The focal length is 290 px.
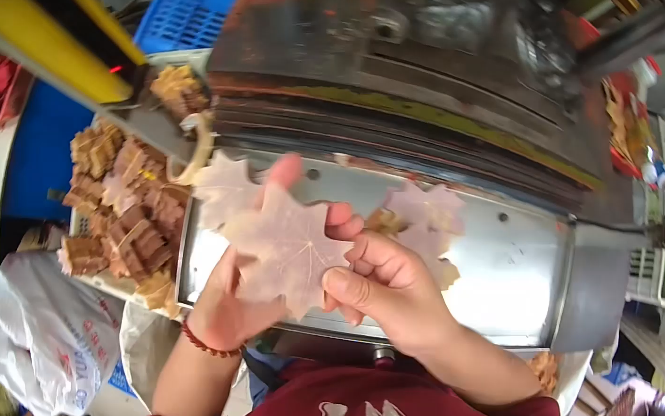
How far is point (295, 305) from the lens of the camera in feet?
0.600

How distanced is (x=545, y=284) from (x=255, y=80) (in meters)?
0.450

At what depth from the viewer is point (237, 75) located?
23.8 cm

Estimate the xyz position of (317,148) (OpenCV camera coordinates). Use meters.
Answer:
(-0.017, -0.065, 0.312)

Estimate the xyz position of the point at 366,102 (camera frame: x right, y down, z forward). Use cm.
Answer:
(3.0, -9.8, 25.4)

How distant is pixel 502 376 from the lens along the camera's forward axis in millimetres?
203

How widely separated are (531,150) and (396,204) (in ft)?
0.549

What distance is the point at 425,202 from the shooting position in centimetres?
32.2

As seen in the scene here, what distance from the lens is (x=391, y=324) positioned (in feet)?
0.582

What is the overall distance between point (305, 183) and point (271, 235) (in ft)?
0.570

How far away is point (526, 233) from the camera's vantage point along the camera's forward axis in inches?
13.07

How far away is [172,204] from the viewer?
36.8cm

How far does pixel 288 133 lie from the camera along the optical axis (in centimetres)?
29.8

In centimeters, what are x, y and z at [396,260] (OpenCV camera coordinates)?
(4.4, 3.6, 19.5)

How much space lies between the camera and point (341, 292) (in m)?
0.181
